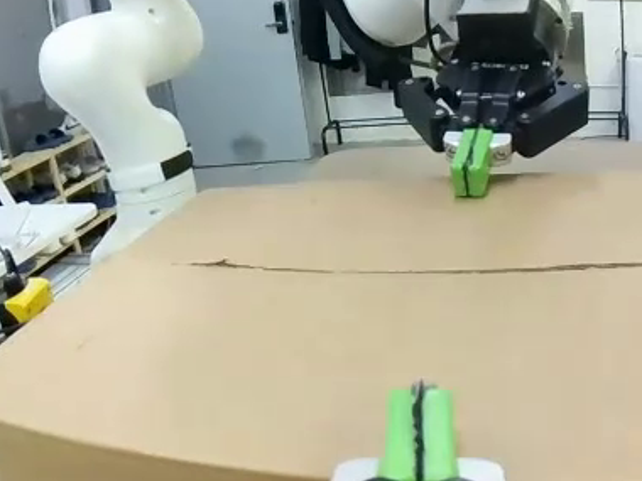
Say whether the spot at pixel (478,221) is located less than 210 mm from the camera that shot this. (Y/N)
N
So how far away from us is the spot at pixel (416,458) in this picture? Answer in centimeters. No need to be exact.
Close to 13 cm.
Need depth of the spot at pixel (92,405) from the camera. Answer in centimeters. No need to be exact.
It's roughly 20 cm from the lens.
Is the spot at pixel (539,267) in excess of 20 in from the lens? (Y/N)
N
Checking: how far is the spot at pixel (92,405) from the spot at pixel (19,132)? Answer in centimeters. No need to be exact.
About 351 cm, straight-line.
